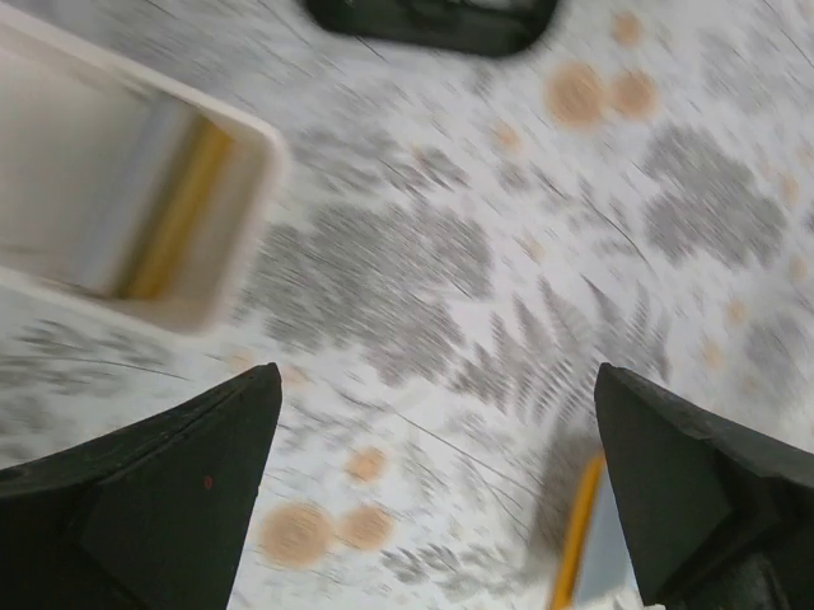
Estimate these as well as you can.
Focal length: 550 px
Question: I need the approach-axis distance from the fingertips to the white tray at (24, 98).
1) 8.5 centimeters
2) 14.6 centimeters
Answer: 2

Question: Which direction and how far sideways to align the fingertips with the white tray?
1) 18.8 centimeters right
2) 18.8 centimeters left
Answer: 2

